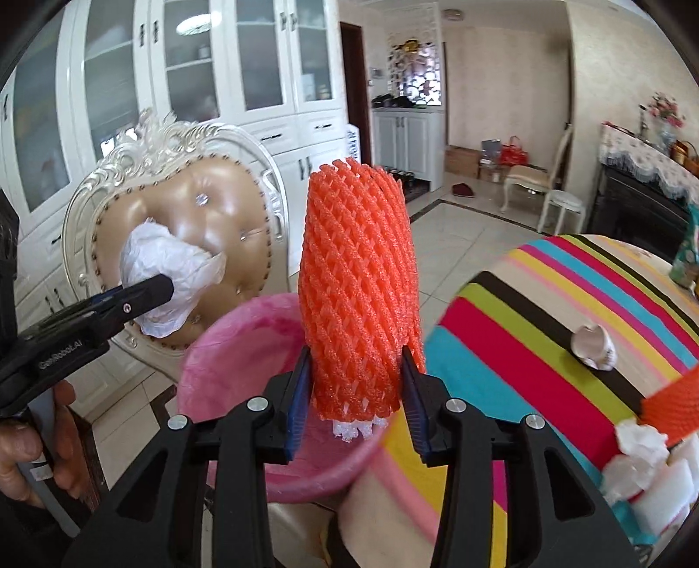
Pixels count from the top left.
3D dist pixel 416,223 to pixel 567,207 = 1411 millimetres
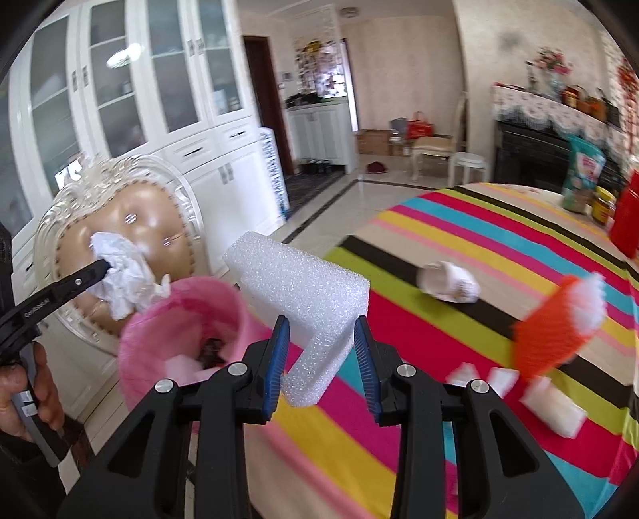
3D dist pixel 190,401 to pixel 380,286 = 331 millimetres
